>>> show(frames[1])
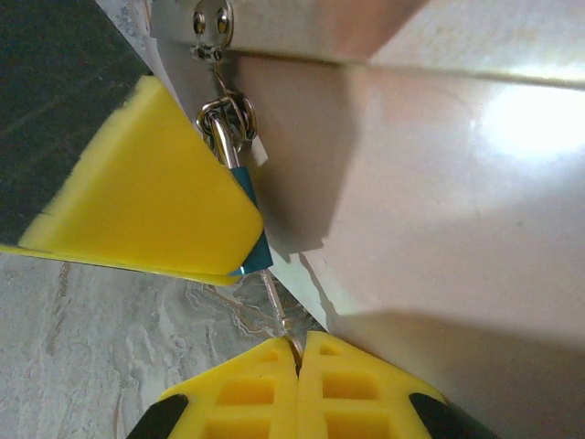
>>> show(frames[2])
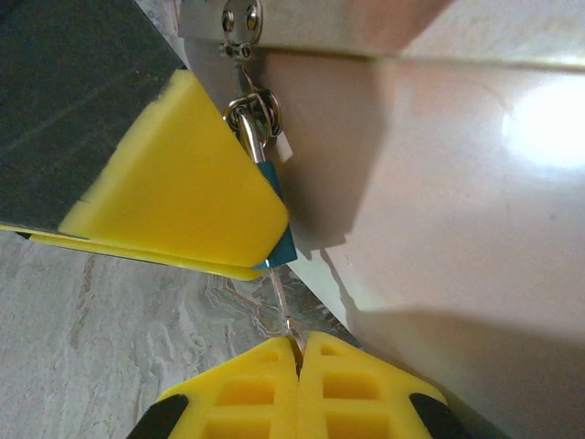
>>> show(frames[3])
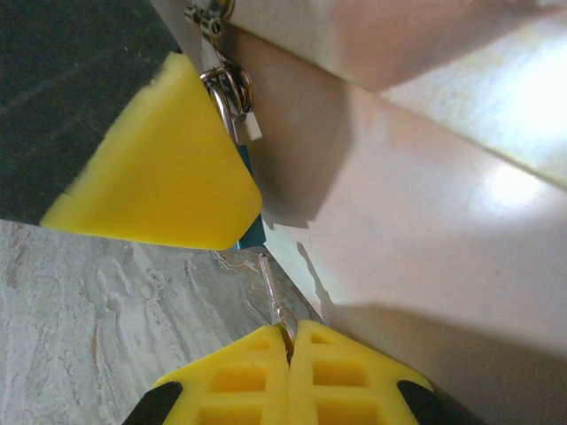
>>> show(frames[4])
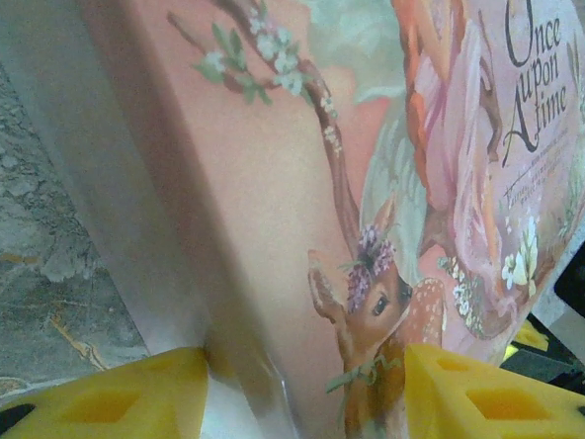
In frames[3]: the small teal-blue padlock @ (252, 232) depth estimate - 8.5 centimetres
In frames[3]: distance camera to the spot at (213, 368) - 7.0 centimetres
